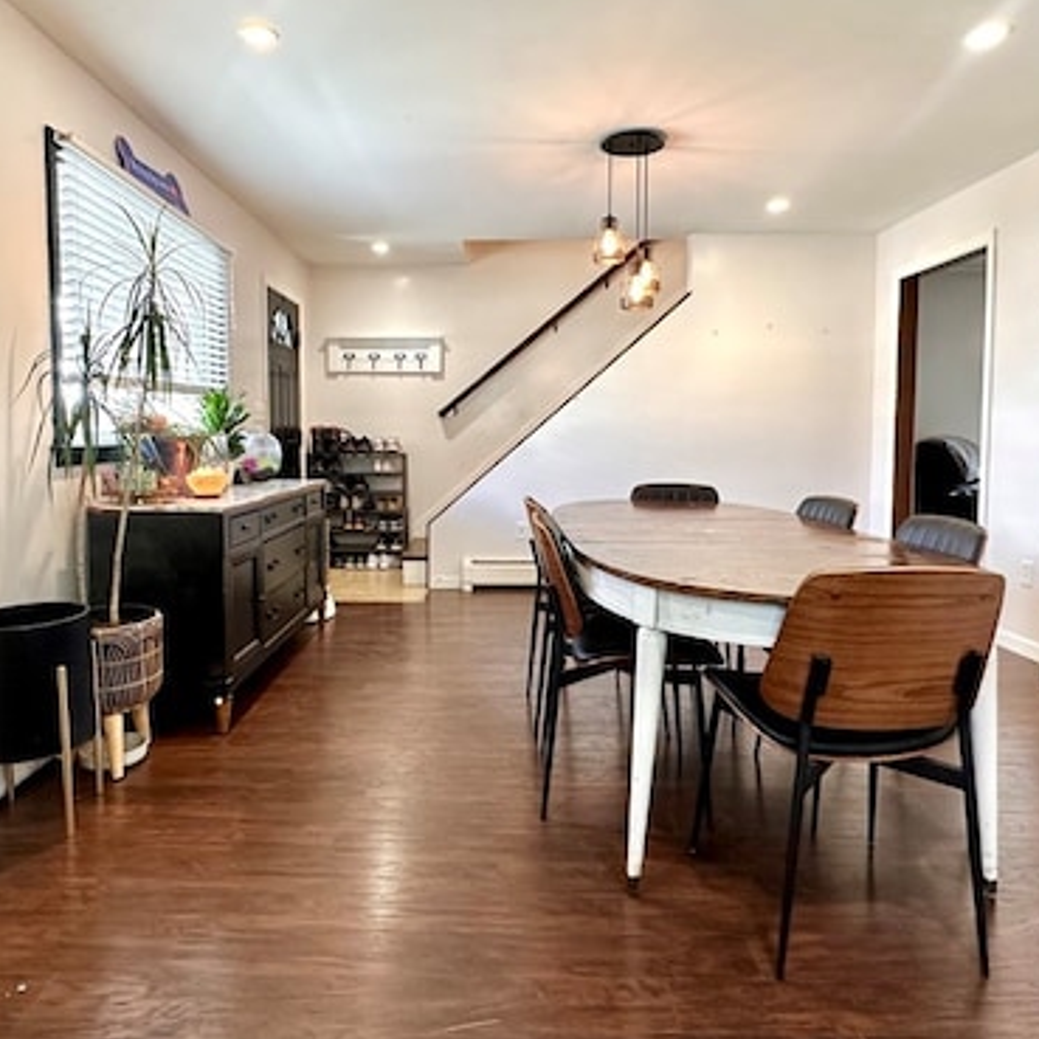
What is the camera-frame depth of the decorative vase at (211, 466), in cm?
335.4
